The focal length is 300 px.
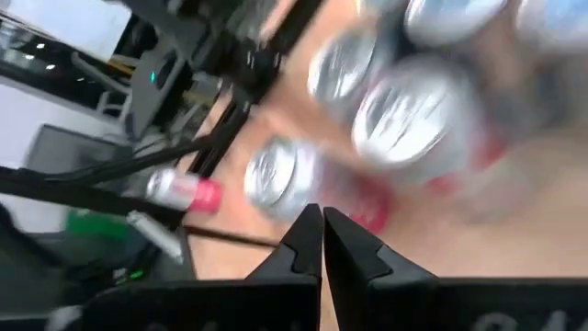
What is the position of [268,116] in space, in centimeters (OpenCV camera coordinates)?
(-5.8, -9.2, 55.6)

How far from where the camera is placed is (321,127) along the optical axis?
0.441 metres

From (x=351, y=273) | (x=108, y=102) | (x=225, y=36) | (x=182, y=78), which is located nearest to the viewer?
(x=351, y=273)

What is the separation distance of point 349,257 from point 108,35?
3.277 meters

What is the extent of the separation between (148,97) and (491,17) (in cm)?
107.8

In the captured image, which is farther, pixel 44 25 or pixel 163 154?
pixel 44 25

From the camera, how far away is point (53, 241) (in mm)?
1683

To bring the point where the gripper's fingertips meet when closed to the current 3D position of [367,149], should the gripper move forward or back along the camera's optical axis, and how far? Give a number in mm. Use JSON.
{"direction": "forward", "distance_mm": 49}

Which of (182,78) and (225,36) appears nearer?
(225,36)

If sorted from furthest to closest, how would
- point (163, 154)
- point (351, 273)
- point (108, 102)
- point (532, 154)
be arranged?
point (108, 102) > point (163, 154) > point (532, 154) > point (351, 273)

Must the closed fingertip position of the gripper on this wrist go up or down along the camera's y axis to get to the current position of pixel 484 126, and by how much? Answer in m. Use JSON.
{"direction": "up", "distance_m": 0.038}

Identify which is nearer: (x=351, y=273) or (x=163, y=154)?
(x=351, y=273)

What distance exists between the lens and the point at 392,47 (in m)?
0.178

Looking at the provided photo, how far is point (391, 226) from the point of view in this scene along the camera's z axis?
26.5 centimetres

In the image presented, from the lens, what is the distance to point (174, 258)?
25.44 inches

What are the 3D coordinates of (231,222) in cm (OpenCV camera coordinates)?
(-12.3, 10.1, 53.1)

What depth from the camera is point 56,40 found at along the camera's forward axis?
100.42 inches

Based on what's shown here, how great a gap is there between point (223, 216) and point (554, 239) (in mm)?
480

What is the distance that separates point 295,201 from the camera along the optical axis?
196 mm

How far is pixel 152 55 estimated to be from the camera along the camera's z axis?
3.877 ft

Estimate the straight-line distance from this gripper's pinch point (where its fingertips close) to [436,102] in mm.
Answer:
78

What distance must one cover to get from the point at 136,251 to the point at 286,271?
831mm

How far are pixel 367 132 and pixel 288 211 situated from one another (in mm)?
76

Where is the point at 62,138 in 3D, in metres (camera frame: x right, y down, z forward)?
(-2.091, -0.238, 2.596)

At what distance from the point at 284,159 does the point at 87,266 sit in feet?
2.360

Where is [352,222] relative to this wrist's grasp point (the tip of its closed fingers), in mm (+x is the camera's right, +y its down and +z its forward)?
(5, -2, -21)

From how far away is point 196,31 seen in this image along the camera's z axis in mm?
501
